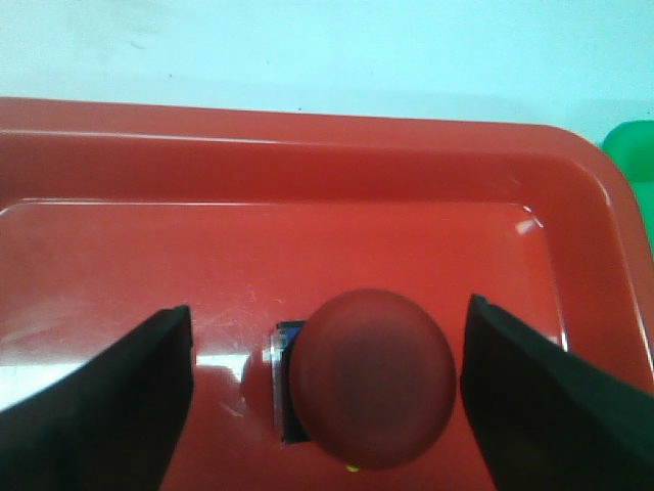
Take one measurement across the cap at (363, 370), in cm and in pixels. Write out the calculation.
Real span ≈ 3.8 cm
Endpoints: (358, 290), (370, 468)
Span in pixels = √((370 - 358)² + (468 - 290)²) = 178 px
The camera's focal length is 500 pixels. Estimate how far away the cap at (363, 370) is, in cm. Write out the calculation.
Depth = focal length × real span / span in pixels = 500 × 3.8 / 178 = 10.7 cm
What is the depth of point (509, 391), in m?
0.094
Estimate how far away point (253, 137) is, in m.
0.173
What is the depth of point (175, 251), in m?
0.185
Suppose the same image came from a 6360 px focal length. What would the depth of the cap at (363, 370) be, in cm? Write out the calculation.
Depth = focal length × real span / span in pixels = 6360 × 3.8 / 178 = 135.8 cm
